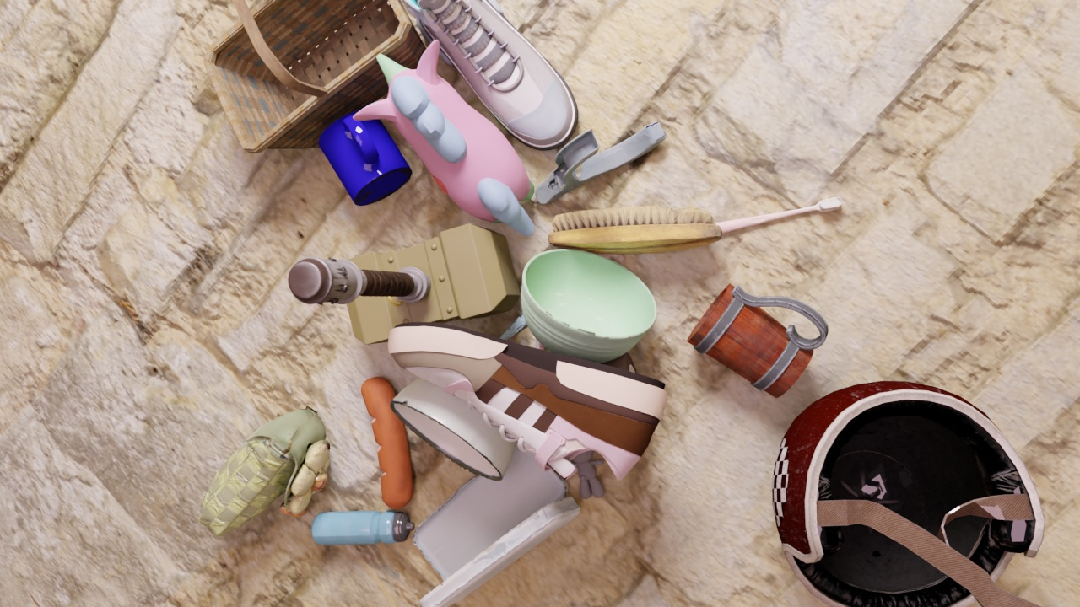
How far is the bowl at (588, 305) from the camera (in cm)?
84.8
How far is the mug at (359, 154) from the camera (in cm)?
91.2
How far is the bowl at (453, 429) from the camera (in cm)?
88.5
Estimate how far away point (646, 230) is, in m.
0.84
